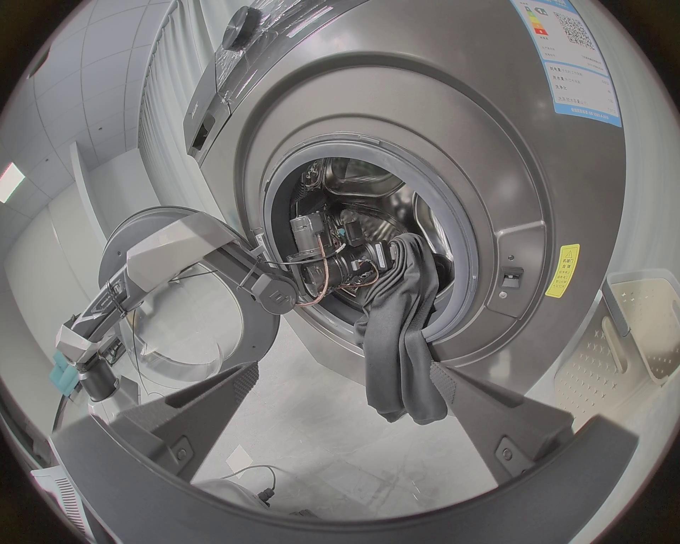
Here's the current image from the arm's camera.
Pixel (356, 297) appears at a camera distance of 40 cm.
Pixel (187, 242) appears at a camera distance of 18 cm.
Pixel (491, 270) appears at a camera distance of 14 cm.
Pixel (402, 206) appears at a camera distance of 42 cm.
